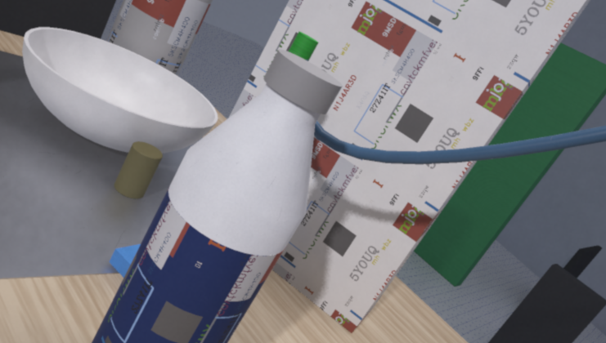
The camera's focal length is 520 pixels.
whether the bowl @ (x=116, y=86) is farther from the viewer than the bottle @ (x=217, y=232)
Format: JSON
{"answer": true}
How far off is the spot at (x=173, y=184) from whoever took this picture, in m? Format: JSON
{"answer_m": 0.219}
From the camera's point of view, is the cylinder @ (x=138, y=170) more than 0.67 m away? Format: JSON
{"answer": false}
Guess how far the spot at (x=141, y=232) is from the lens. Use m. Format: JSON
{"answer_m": 0.388}
